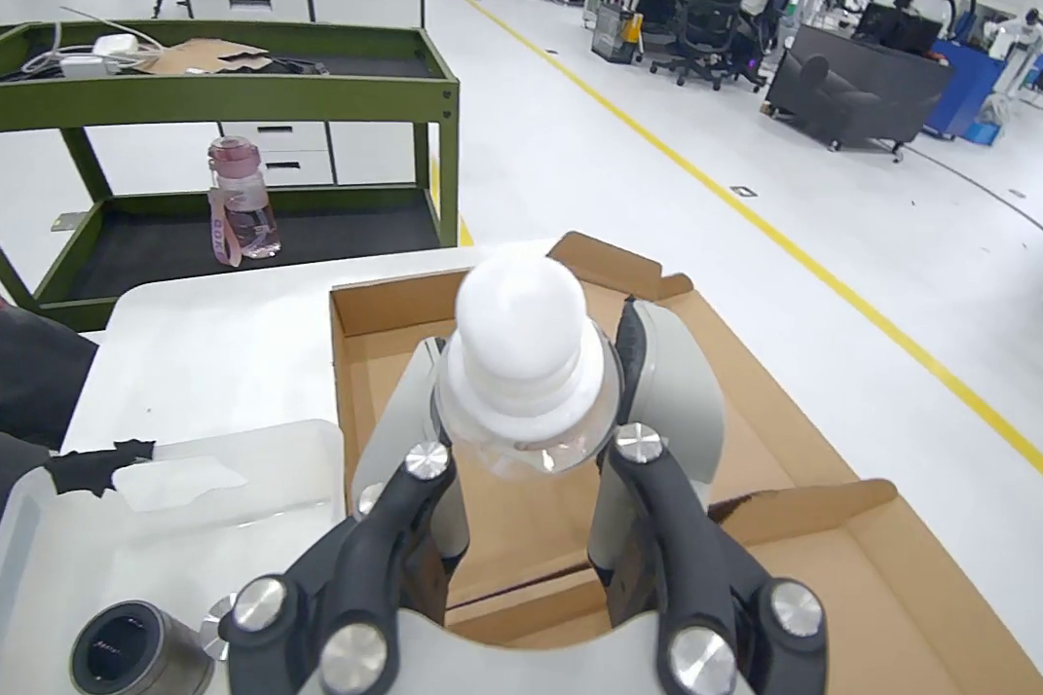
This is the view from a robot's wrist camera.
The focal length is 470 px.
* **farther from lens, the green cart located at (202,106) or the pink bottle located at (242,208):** the pink bottle
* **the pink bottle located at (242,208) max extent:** 22.5 cm
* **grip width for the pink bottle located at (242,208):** 9.9 cm
